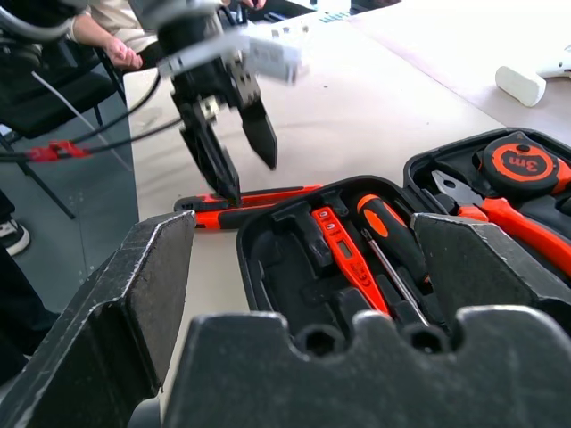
camera depth of the point at x=126, y=86 (centimetres) = 48.8
camera depth of the point at x=434, y=113 (centimetres) = 35.7
estimated depth of the point at x=442, y=335 (centimetres) = 5.2
the point at x=553, y=194 depth from viewpoint (centimetres) = 26.7
the point at x=201, y=217 → the point at x=553, y=194 length (centimetres) = 27.5
